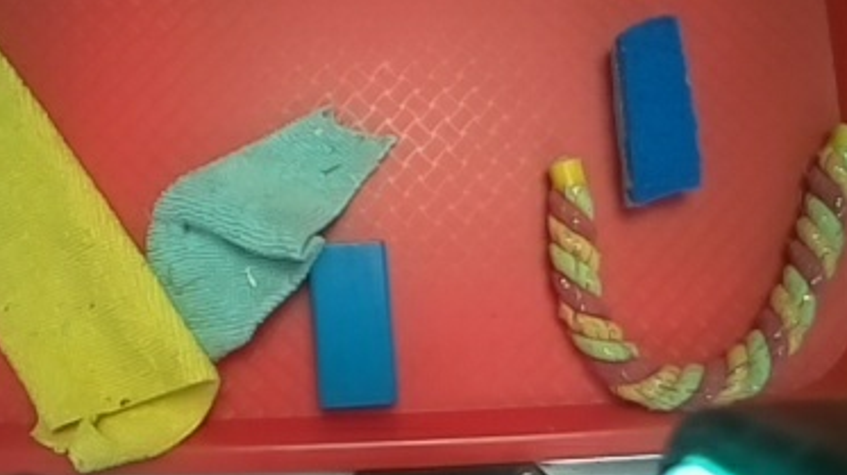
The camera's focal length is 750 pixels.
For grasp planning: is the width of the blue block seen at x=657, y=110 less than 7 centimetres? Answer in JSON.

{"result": true}

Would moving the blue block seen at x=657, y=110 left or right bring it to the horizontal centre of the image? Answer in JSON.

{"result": "left"}

